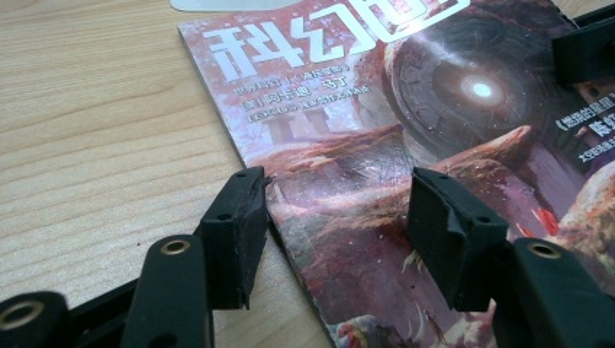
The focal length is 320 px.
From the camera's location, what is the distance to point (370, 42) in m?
0.168

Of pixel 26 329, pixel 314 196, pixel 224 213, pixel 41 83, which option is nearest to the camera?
pixel 26 329

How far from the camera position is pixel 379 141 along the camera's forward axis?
5.25 inches

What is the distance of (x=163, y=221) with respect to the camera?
10.6cm

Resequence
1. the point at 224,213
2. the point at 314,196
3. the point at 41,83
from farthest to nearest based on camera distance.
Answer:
1. the point at 41,83
2. the point at 314,196
3. the point at 224,213

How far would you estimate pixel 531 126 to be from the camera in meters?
0.142

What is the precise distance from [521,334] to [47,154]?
0.153 metres

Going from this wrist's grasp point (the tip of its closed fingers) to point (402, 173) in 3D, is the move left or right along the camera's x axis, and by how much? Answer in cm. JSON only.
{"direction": "right", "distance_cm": 2.4}

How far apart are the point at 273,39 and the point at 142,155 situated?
91 millimetres

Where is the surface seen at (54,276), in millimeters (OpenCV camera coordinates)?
(-75, 30, 92)

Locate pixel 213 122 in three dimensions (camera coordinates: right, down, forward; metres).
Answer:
(-0.040, -0.022, 0.135)

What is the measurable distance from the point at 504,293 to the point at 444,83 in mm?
117

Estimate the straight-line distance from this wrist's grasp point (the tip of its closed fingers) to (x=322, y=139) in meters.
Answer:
0.028

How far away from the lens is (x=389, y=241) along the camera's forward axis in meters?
0.096

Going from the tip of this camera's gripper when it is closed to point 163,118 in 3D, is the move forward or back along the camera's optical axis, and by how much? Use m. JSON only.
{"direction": "forward", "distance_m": 0.019}

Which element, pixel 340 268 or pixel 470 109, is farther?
pixel 470 109

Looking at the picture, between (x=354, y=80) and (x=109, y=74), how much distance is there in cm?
11.5

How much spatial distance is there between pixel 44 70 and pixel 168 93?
5.7 centimetres

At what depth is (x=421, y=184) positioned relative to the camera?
0.284 feet

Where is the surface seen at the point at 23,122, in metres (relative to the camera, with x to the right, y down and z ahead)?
(-0.111, -0.020, 0.122)

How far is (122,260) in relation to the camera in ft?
0.319

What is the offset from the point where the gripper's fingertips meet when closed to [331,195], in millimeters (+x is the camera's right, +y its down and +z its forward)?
(-1, 0, 2)

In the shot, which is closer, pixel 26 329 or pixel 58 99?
pixel 26 329

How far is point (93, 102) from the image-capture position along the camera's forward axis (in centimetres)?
13.3

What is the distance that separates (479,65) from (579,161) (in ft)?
0.208

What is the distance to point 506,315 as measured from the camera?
62 mm

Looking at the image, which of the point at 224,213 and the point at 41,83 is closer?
the point at 224,213
